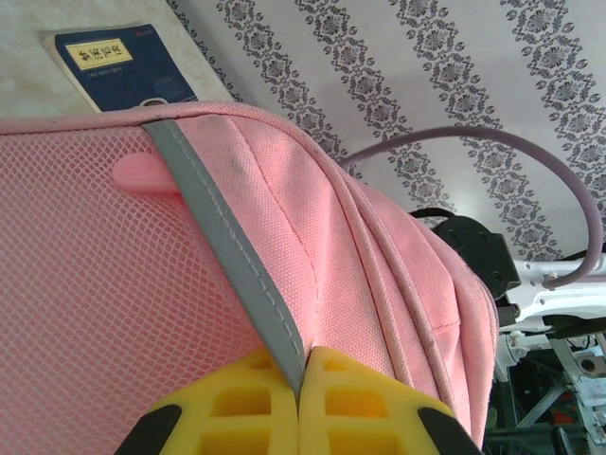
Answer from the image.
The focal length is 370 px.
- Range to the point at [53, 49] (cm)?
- 43.1 cm
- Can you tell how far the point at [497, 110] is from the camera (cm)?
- 63.5 cm
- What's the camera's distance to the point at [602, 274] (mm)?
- 371 mm
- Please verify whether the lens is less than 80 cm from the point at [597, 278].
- yes
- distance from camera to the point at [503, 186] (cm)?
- 69.8 cm
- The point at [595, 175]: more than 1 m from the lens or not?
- no
